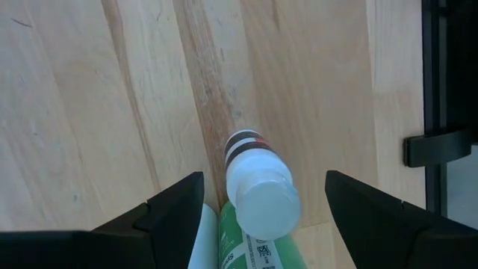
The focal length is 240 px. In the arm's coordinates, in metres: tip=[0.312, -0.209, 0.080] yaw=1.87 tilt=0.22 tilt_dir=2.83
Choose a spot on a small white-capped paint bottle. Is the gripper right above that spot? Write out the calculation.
Small white-capped paint bottle: at (263, 194)
Spot straight below the gripper: (263, 178)
Offset right in the image ≈ -0.003 m
Offset up in the image ≈ -0.001 m
Image right, in the arm's axes = (cos(yaw), sin(yaw)) = (cos(1.87), sin(1.87)) = (-0.295, 0.956)
Image up, in the arm's axes = (-sin(yaw), cos(yaw)) = (-0.956, -0.295)
Move = offset right × image right + offset up × image up = -0.003 × (-0.295, 0.956) + (-0.001) × (-0.956, -0.295) = (0.002, -0.003) m
New position = tip + move = (0.312, -0.209) + (0.002, -0.003) = (0.314, -0.212) m
Length of the move = √(0.002² + (-0.003)²) = 0.004 m
Lined up (within 0.02 m)? 0.004 < 0.02, so yes
